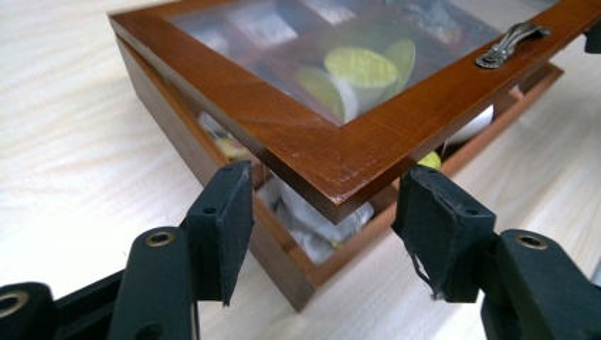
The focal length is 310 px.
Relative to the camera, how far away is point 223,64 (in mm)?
132

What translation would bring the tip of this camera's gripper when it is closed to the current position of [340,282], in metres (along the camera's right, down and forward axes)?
(0.012, 0.054, 0.055)

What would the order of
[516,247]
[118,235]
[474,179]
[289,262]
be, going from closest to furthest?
[516,247] → [289,262] → [118,235] → [474,179]

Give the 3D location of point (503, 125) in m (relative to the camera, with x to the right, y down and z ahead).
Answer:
(0.114, -0.025, 0.172)

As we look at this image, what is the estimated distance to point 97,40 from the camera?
0.260 metres

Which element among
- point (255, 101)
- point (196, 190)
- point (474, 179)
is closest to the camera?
point (255, 101)

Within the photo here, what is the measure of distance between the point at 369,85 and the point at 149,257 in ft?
0.541

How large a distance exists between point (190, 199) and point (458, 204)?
6.07 inches

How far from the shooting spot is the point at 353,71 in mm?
198

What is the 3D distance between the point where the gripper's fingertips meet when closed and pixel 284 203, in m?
0.035

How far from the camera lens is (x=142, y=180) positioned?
189mm

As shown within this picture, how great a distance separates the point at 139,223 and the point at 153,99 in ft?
0.241

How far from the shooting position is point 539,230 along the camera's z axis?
0.674 ft

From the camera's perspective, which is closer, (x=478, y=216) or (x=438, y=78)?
(x=478, y=216)

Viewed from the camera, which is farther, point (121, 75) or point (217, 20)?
point (121, 75)

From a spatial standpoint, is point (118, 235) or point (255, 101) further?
point (118, 235)

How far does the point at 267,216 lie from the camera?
5.03 inches

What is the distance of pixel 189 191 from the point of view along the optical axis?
189 millimetres

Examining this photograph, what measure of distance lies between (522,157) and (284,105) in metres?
0.232

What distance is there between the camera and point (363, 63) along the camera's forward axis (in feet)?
0.673

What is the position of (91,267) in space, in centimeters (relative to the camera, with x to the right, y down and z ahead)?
(-10.7, 5.0, 15.7)

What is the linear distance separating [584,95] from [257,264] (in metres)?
0.361

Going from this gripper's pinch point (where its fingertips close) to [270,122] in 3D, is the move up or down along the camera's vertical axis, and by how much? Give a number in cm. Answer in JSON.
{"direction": "up", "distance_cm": 2.2}

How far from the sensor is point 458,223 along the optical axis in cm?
6.9

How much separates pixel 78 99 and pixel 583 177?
0.386 meters

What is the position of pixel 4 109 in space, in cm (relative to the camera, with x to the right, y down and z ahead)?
(-20.0, -4.1, 20.6)

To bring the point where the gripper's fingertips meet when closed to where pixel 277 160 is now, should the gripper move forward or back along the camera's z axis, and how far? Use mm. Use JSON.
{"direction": "back", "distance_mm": 27}
